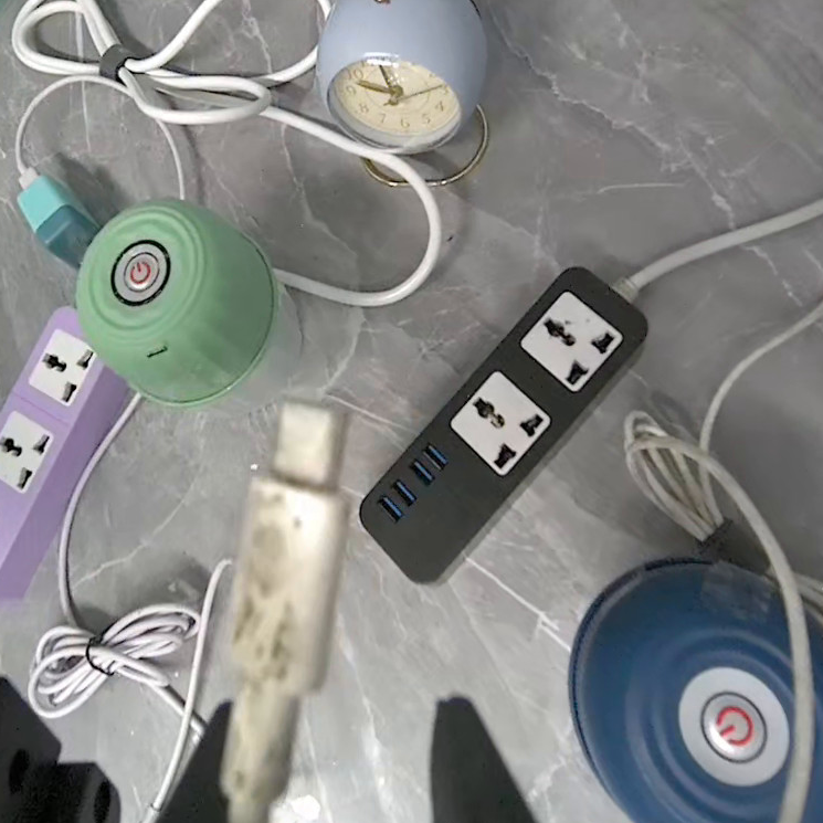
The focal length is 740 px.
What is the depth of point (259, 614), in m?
0.076
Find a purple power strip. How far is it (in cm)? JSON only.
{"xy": [69, 397], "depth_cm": 42.0}
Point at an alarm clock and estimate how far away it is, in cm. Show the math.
Location: (400, 51)
Edges: (321, 37), (484, 78)
Size in pixels = √((484 − 321)² + (78 − 37)²) = 168 px
Real size ≈ 8.3 cm
Depth = focal length × real size ÷ size in pixels = 740 × 8.3 ÷ 168 = 36.6 cm
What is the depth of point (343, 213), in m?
0.441
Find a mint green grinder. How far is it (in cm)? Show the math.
Location: (187, 318)
Edges: (123, 377), (255, 245)
Size in pixels = √((255 − 123)² + (377 − 245)²) = 187 px
Real size ≈ 8.5 cm
Depth = focal length × real size ÷ size in pixels = 740 × 8.5 ÷ 187 = 33.6 cm
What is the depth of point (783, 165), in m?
0.379
